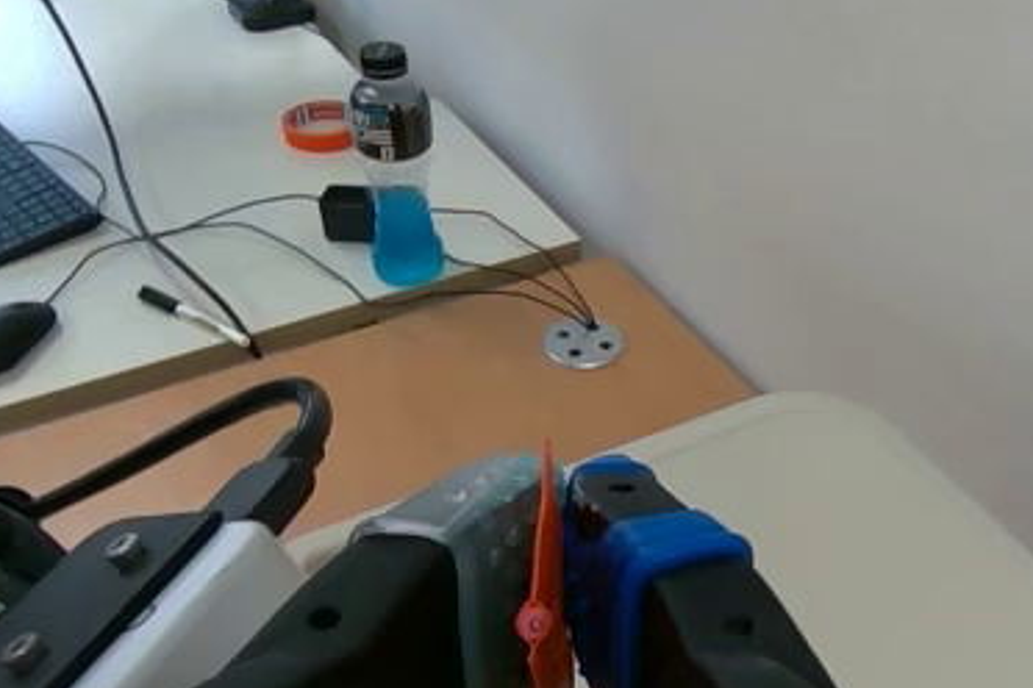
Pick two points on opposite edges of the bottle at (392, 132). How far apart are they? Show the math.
True span ~ 22.6 cm
Edges: (381, 42), (411, 284)
Apparent span = sqrt((411 - 381)**2 + (284 - 42)**2) = 244 px
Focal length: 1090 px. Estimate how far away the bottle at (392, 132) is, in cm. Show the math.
Depth = focal length * true span / apparent span = 1090 * 22.6 / 244 = 101.0 cm
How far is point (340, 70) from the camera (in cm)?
137.2
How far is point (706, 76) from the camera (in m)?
0.90
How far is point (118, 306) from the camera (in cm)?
100.1
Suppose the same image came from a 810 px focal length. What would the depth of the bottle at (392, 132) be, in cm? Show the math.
Depth = focal length * true span / apparent span = 810 * 22.6 / 244 = 75.0 cm
